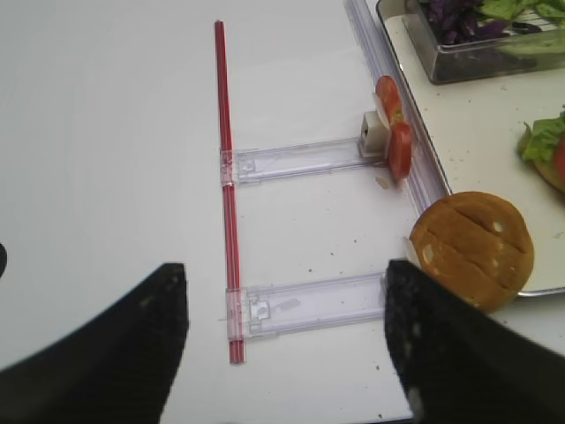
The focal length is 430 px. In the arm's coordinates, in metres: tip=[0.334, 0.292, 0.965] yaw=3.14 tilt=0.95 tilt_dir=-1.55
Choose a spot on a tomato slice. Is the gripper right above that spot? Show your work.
Tomato slice: at (399, 158)
Going straight down, the gripper lands at: (293, 401)
Gap right in the image ~ 0.090 m
Gap up in the image ~ 0.170 m
Image right, in the arm's axes = (cos(yaw), sin(yaw)) = (cos(3.14), sin(3.14)) = (-1.000, 0.002)
Image up, in the arm's axes = (-sin(yaw), cos(yaw)) = (-0.002, -1.000)
Move = gap right * image right + gap up * image up = 0.090 * (-1.000, 0.002) + 0.170 * (-0.002, -1.000) = (-0.090, -0.170) m
New position = tip + move = (0.334, 0.292) + (-0.090, -0.170) = (0.244, 0.122) m
Distance to move = sqrt((-0.090)**2 + (-0.170)**2) = 0.192 m
Lined up (within 0.02 m)? 0.192 >= 0.02, so no
